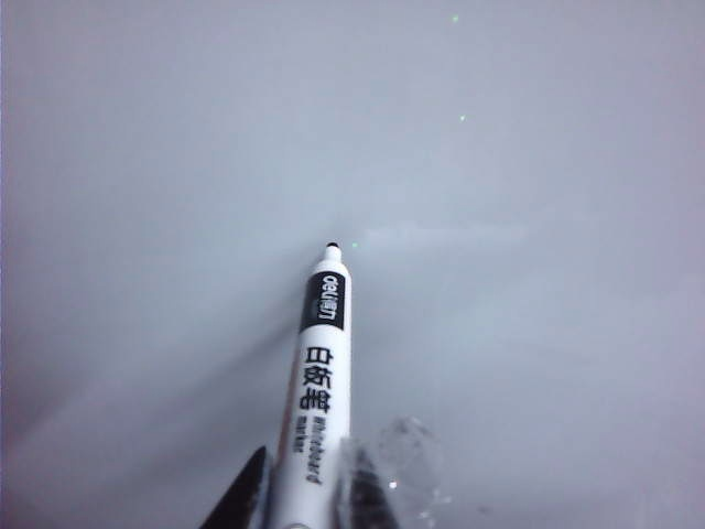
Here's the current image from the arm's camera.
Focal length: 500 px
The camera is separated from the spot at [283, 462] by 90 millimetres.
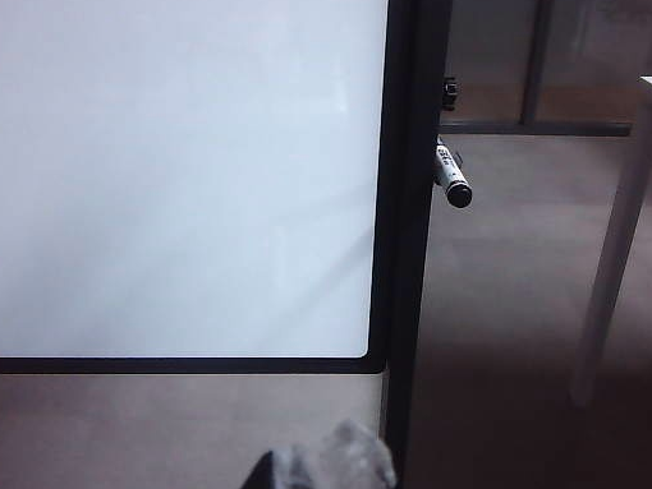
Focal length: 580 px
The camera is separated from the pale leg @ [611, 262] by 1204 millimetres.
